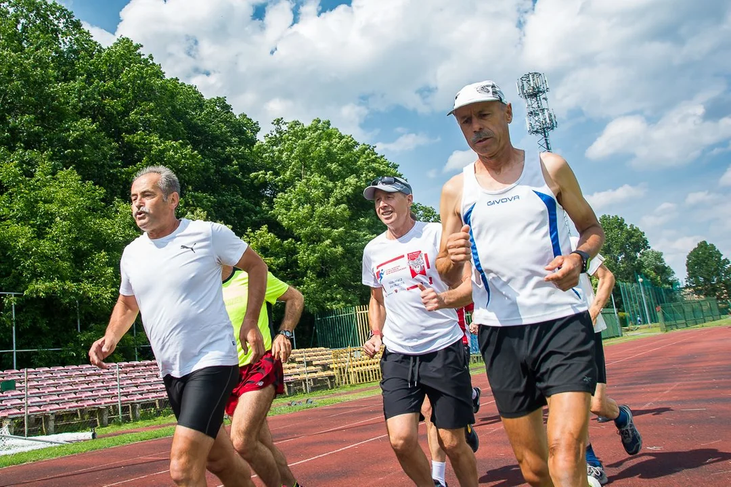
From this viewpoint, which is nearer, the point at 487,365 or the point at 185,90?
the point at 487,365

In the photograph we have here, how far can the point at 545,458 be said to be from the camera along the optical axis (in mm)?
3258

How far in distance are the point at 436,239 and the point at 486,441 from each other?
409 centimetres

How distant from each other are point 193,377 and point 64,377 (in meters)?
17.0

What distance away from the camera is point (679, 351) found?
2389 centimetres

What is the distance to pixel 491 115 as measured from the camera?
343 centimetres

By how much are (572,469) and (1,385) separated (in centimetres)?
1180

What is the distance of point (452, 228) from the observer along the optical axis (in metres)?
3.59

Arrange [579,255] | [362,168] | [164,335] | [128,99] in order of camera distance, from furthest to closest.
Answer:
[362,168] > [128,99] > [164,335] > [579,255]

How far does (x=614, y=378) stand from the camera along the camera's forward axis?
643 inches

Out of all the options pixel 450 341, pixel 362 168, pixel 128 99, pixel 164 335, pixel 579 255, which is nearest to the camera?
pixel 579 255

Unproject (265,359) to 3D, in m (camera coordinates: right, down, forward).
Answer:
(-0.80, 0.93, 5.25)

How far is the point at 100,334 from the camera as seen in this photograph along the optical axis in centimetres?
2288

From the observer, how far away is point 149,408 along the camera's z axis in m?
19.1

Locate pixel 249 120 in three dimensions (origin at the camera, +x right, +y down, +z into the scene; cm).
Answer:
(-846, -900, 4759)

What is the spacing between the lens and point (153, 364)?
21781 millimetres

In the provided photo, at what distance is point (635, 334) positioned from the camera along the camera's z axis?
50281mm

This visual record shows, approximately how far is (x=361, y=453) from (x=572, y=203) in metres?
5.80

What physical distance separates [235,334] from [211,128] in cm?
3790

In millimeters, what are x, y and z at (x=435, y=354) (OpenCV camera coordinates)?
(500, 795, 4664)

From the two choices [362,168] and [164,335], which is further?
[362,168]

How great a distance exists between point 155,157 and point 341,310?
12493 millimetres

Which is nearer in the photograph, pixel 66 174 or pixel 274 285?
pixel 274 285
